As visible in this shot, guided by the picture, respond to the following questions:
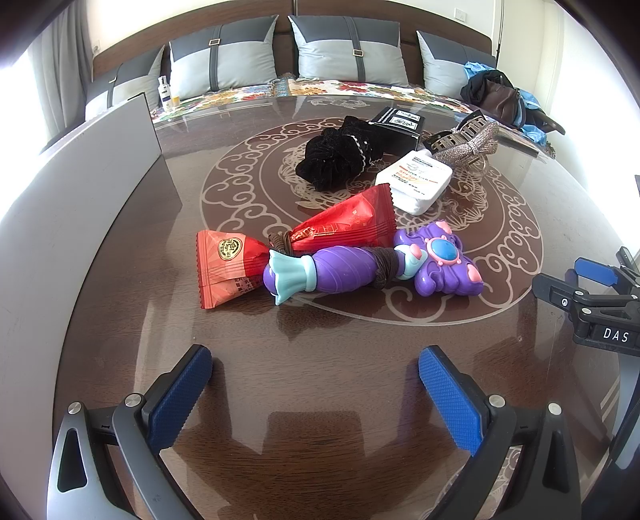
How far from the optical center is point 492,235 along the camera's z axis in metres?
0.168

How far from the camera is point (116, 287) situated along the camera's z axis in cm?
13.9

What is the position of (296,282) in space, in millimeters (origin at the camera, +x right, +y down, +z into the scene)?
(-7, 2, 106)

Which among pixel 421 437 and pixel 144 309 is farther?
pixel 144 309

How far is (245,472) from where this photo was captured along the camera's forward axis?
0.266 feet

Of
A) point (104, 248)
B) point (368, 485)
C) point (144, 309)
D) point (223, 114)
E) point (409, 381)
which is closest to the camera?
point (368, 485)

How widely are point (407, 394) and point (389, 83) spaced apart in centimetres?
133.9

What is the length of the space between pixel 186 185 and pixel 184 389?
0.202 m

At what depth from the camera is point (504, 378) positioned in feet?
0.330

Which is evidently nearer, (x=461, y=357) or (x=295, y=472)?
(x=295, y=472)

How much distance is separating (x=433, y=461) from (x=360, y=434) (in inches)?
1.58

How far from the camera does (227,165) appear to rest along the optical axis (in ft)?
0.749

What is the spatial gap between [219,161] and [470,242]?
0.843 ft

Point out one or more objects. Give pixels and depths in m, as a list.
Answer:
- purple plastic toy [372,268]: 0.114 m
- red foil snack packet [348,224]: 0.129 m

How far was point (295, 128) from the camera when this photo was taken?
0.286 metres

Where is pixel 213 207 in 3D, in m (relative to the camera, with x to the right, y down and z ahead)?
(-0.081, -0.058, 0.185)

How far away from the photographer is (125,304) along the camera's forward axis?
13.1 cm

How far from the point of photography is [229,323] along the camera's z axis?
0.126 metres
